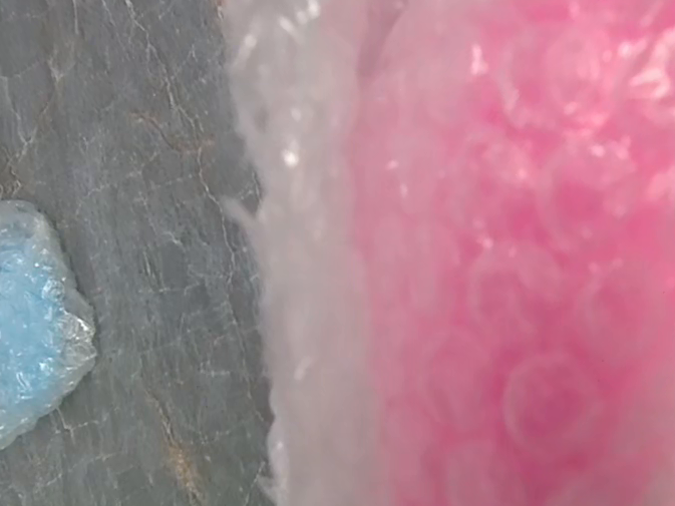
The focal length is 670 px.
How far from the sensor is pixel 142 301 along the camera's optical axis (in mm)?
278

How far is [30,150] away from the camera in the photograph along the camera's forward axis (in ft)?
1.046

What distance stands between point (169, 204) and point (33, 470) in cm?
15.6

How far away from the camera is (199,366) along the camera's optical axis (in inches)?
10.28

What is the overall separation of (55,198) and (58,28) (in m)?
0.064

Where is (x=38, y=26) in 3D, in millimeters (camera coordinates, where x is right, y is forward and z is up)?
(-118, 307, 86)

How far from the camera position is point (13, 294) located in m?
0.303

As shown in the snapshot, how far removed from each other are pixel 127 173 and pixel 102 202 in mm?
19

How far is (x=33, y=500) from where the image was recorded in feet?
1.129

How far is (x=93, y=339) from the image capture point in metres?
0.302

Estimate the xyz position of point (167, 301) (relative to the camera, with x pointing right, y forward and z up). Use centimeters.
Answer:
(-6.0, 26.9, -1.7)

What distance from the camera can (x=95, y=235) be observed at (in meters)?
0.294

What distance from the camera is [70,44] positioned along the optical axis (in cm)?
29.4

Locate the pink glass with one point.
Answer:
(570, 268)
